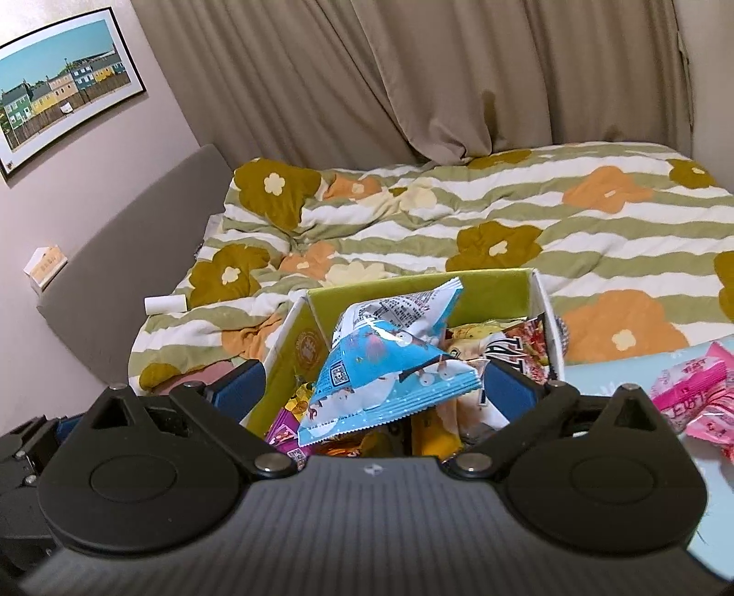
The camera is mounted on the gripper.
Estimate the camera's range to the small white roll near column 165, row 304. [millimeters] The small white roll near column 165, row 304 sits about 883 mm away.
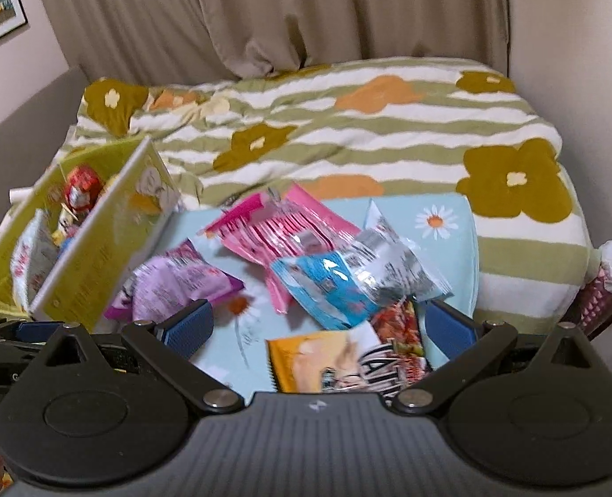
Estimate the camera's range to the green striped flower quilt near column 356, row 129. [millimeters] The green striped flower quilt near column 356, row 129 sits about 849 mm away.
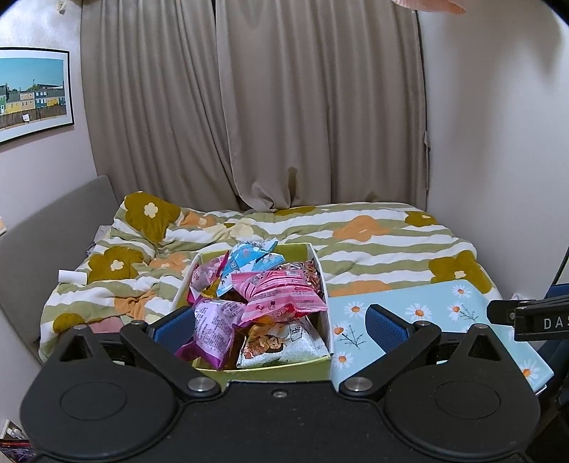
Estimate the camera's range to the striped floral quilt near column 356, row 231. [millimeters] The striped floral quilt near column 356, row 231 sits about 1237 mm away.
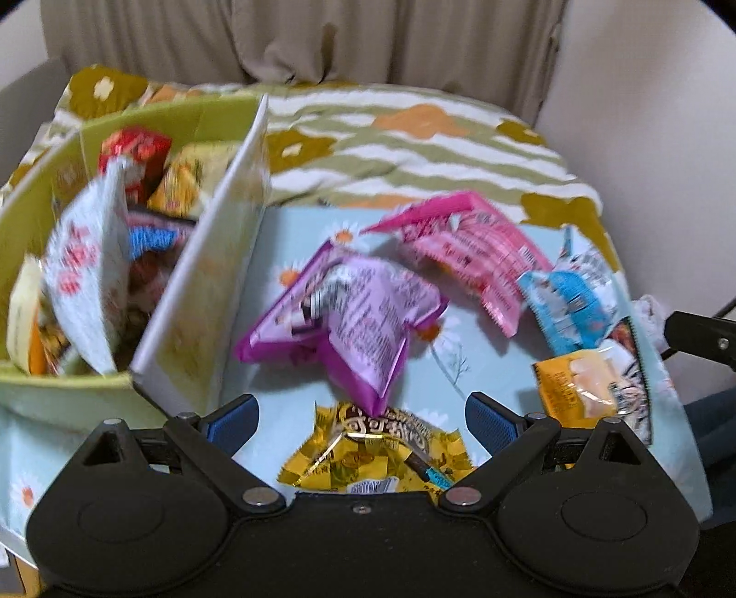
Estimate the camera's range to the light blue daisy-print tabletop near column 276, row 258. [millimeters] The light blue daisy-print tabletop near column 276, row 258 sits about 326 mm away.
